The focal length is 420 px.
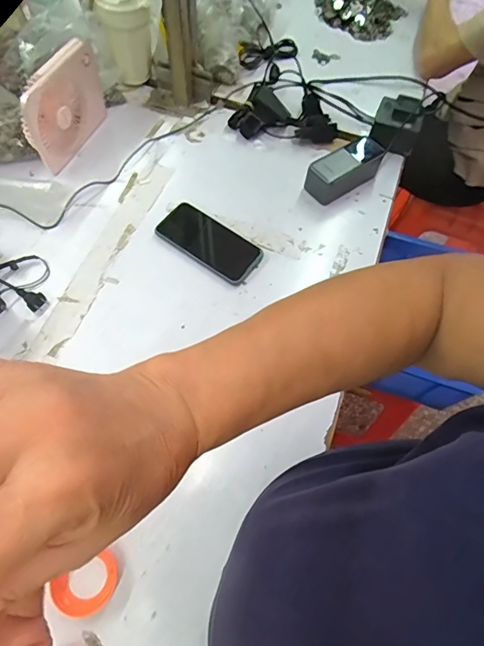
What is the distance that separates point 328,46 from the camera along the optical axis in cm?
88.3

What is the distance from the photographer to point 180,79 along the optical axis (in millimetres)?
747

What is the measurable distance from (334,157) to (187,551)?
581 mm

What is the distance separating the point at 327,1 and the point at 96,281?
0.762 metres

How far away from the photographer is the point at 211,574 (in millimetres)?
459

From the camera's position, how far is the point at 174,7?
0.634 m

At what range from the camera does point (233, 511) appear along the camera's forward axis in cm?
48.1

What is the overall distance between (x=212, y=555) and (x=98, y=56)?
79.0 cm

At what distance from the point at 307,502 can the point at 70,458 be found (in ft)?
0.682

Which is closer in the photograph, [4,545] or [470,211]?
[4,545]

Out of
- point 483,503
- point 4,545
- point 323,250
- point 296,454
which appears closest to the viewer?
point 4,545

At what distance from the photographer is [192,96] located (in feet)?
2.643

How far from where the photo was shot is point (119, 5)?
67.5 centimetres

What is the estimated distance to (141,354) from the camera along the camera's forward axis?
58.1cm

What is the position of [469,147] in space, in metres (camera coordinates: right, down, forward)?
(0.503, -0.389, 0.956)

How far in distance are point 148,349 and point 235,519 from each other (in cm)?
24.7

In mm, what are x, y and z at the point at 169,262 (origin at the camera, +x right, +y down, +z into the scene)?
(-108, -90, 627)

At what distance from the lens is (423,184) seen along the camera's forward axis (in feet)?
3.519

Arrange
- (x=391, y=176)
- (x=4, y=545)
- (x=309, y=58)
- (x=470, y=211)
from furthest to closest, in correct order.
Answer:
(x=470, y=211), (x=309, y=58), (x=391, y=176), (x=4, y=545)

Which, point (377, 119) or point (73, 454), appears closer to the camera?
point (73, 454)

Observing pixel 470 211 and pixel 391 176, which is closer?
pixel 391 176

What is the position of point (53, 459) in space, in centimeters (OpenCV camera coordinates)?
(-6.0, 4.3, 13.3)

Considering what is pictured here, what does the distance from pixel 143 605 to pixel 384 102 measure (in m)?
0.811
